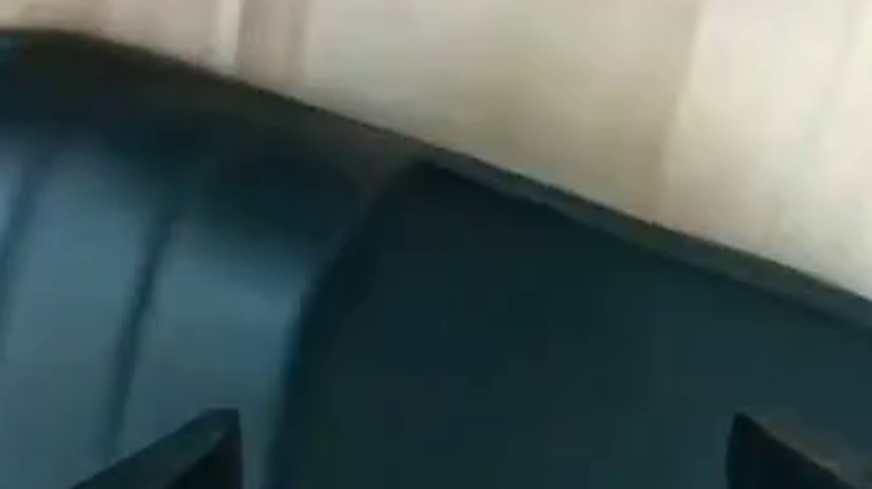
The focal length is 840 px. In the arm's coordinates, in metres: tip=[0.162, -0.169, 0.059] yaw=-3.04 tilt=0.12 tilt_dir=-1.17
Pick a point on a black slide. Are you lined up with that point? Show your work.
Black slide: pixel (371, 355)
Going straight down, the gripper lands at: (493, 344)
Error right in the picture ≈ -0.022 m
Error up in the picture ≈ 0.000 m
Picture right, in the arm's axes = (cos(yaw), sin(yaw)) = (cos(-3.04), sin(-3.04)) = (-0.995, -0.101)
Picture up, in the arm's axes = (-sin(yaw), cos(yaw)) = (0.101, -0.995)
Move = error right · picture right + error up · picture up = -0.022 · (-0.995, -0.101) + 0.000 · (0.101, -0.995) = (0.022, 0.002) m
Goal = tip + move = (0.162, -0.169) + (0.022, 0.002) = (0.184, -0.167) m
Length of the move = √(0.022² + 0.002²) = 0.022 m
Lined up (within 0.02 m)? 0.022 ≥ 0.02, so no
